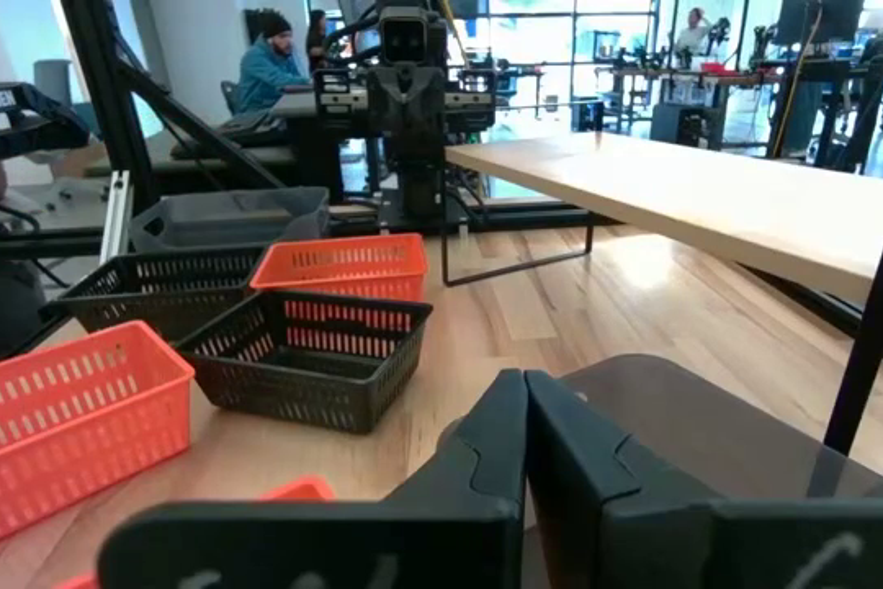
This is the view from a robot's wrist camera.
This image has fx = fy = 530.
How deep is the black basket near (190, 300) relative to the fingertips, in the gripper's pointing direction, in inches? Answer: 12.7 in more.
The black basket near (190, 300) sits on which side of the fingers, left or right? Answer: Confirmed: left.
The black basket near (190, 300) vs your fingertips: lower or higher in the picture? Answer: The black basket near (190, 300) is higher in the picture.
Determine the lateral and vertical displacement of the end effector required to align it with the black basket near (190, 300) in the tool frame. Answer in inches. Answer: The gripper should go 10.1 in left and 4.1 in down.
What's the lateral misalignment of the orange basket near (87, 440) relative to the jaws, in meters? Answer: From here, 0.229 m left.
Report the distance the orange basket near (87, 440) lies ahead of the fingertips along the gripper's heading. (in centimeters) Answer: Something like 14.8 cm.
